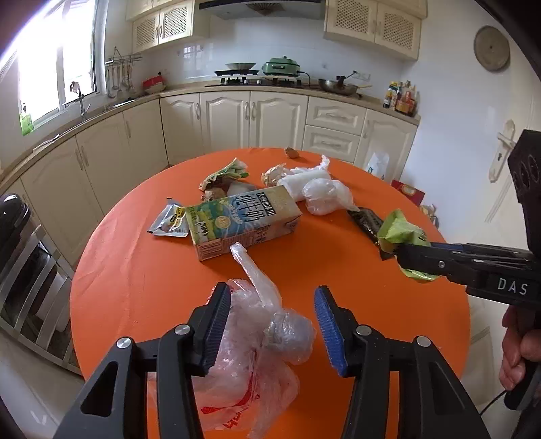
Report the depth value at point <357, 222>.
Approx. 0.314 meters
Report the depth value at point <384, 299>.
Approx. 0.224 meters
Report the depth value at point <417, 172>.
Approx. 1.197 meters
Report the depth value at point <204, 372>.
Approx. 0.065 meters
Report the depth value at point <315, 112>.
Approx. 1.303 meters
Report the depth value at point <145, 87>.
Approx. 1.608 meters
